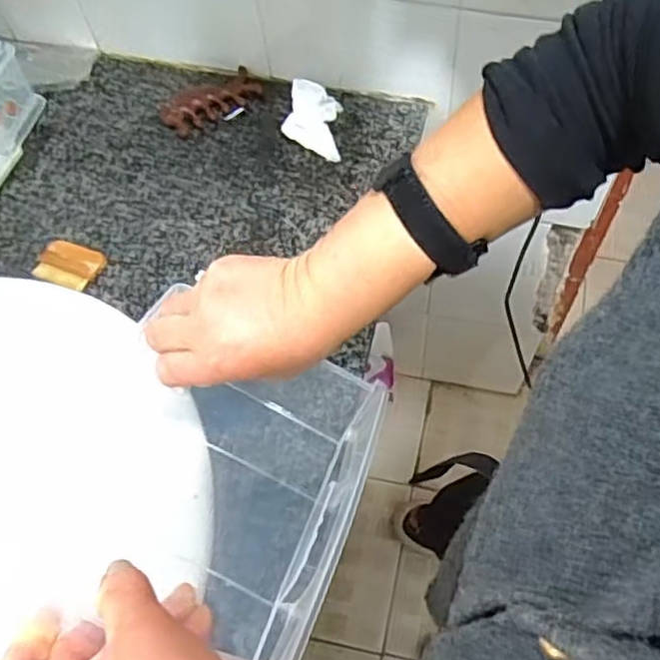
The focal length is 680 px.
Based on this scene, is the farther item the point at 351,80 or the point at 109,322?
the point at 351,80

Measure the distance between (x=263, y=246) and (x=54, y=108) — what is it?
0.300 meters

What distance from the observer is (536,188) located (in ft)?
1.153

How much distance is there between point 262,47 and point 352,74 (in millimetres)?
101

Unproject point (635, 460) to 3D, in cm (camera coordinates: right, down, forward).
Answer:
(9.9, 4.2, 21.0)

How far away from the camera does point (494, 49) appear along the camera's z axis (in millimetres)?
652

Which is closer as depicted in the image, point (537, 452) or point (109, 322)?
point (537, 452)

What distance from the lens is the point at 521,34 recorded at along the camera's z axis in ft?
2.059

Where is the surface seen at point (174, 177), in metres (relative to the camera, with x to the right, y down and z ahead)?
(-0.157, -0.157, 0.714)

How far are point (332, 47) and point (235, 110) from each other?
4.90 inches

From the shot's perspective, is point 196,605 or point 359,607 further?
point 359,607

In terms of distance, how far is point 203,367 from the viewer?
15.98 inches

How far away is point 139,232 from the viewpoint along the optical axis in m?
0.685

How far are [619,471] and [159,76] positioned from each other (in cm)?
71.8

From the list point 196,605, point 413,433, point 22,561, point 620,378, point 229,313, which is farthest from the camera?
point 413,433

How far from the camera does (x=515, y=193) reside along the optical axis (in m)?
0.353

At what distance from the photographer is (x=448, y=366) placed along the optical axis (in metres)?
1.320

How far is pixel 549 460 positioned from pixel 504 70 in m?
0.204

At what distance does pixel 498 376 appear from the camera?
51.81 inches

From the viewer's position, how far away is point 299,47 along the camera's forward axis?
2.361 feet

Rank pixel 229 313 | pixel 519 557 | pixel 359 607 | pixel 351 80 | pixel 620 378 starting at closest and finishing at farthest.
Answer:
1. pixel 620 378
2. pixel 519 557
3. pixel 229 313
4. pixel 351 80
5. pixel 359 607

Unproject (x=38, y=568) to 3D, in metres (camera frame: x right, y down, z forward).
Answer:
(-0.238, 0.197, 0.586)

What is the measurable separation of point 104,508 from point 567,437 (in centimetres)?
45.9
